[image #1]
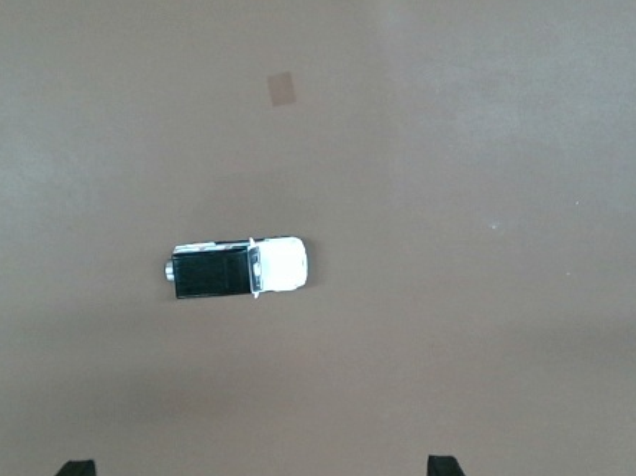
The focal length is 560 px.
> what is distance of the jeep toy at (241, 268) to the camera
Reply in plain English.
Roughly 519 millimetres from the viewpoint.
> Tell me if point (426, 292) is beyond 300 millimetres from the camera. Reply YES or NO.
YES
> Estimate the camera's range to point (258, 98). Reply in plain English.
Around 539 millimetres.
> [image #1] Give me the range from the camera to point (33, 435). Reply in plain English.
I'd say 570 millimetres.
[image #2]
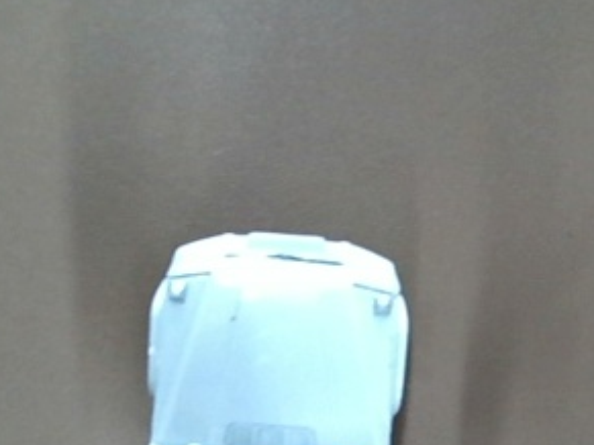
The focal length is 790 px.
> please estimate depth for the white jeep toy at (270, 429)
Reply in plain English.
Maybe 142 millimetres.
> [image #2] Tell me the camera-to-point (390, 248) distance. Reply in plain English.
About 175 millimetres from the camera.
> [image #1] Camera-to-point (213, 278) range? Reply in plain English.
Estimated at 519 millimetres.
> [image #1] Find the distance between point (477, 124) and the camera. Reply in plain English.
I'd estimate 540 millimetres.
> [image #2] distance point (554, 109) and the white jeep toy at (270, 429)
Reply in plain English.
They're about 92 millimetres apart.
